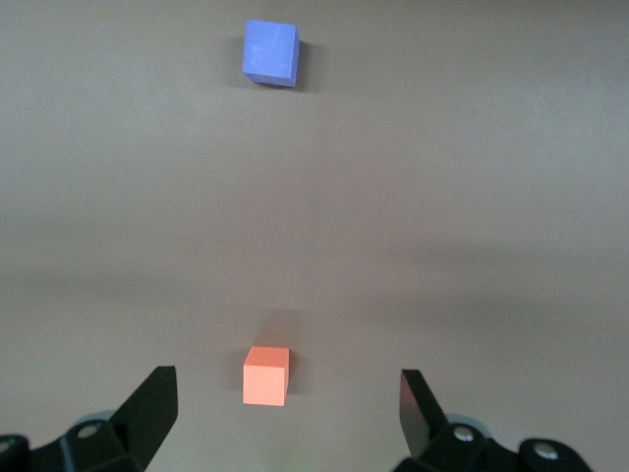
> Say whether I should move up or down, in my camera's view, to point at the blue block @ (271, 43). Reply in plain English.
In image space, the end effector points at the blue block @ (271, 43) after moving up.
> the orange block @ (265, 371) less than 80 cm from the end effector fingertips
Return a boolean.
True
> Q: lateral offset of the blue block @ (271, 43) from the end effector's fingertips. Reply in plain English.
Seen from the wrist camera, the blue block @ (271, 43) is offset from the fingertips by 4.0 cm to the left.
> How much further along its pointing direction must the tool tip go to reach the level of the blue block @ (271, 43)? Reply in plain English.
The axial distance from the jaws to the blue block @ (271, 43) is 32.1 cm.
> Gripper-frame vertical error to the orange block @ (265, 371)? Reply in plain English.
For the arm to point straight at the orange block @ (265, 371), its up/down shift in the gripper frame is 17.6 cm down.
